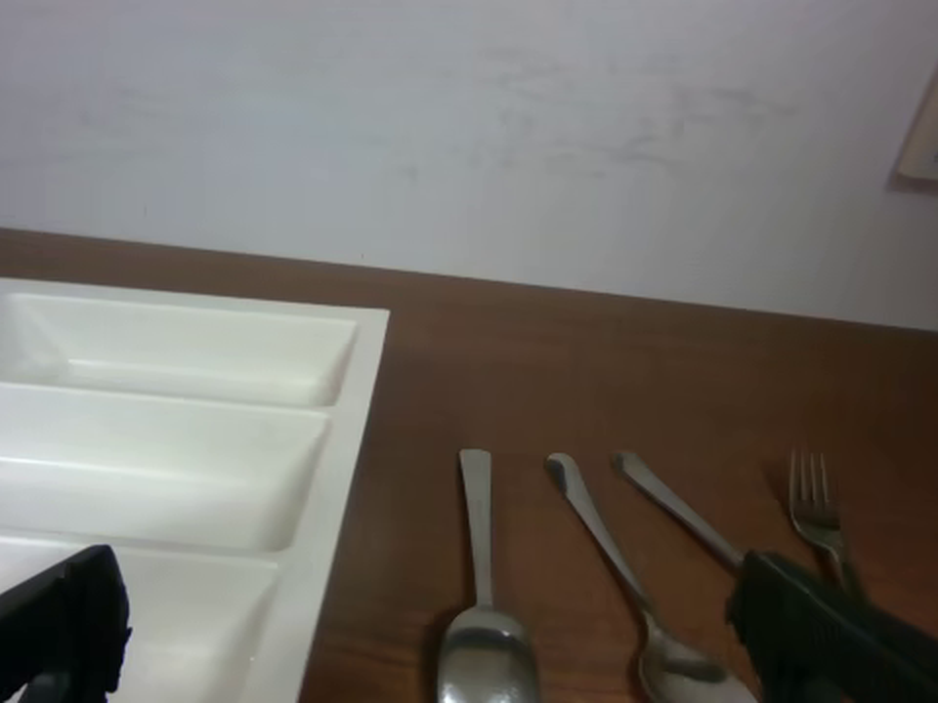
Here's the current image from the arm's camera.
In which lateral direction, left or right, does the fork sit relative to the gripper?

Going by the photo, right.

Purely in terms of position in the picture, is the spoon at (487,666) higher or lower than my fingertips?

The spoon at (487,666) is lower in the picture.

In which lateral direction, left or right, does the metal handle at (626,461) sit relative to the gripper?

Going by the photo, right.

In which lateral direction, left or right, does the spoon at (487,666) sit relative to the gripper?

Going by the photo, right.

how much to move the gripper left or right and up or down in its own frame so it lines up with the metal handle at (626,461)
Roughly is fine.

It's 12 centimeters right and 15 centimeters down in the gripper's frame.

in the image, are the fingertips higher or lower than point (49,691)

The fingertips are higher in the image.

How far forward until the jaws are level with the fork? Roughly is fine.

22 centimeters forward.

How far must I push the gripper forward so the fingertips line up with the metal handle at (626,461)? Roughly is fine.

26 centimeters forward.

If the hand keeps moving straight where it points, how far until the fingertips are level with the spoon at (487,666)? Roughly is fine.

Something like 11 centimeters.

